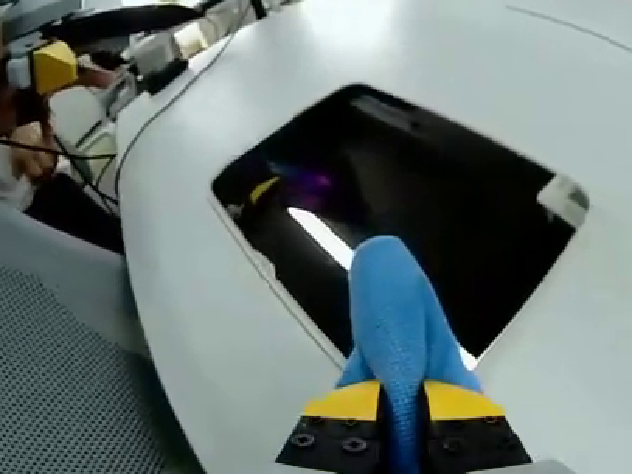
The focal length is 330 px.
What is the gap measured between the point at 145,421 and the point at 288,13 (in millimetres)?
718

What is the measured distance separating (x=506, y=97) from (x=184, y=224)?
0.277 meters

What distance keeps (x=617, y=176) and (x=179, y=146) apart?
399 mm

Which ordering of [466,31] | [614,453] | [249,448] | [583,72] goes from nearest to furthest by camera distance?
[614,453]
[249,448]
[583,72]
[466,31]

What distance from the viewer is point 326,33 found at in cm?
41.2

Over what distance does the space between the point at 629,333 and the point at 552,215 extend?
0.077 metres

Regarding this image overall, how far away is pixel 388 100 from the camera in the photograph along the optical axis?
0.246 meters

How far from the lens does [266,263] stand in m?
0.190

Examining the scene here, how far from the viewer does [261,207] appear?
0.717ft

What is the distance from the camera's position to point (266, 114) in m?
0.304

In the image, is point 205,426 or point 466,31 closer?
point 205,426

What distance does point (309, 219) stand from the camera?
197mm

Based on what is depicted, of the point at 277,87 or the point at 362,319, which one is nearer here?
the point at 362,319

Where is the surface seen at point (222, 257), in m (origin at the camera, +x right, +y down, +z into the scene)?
(-0.062, 0.013, 0.210)

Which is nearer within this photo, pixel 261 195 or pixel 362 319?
pixel 362 319

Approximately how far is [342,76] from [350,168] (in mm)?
150

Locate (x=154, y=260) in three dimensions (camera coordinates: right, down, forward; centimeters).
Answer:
(-12.8, 1.8, 23.7)

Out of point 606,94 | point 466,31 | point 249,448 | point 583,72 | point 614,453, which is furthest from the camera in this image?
point 466,31

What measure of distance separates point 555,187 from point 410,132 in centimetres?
10.5

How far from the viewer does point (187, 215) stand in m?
0.252

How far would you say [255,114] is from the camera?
1.023ft

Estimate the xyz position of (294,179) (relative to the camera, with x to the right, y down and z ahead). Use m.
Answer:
(-0.016, -0.039, 0.224)

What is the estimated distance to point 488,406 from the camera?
0.077 m
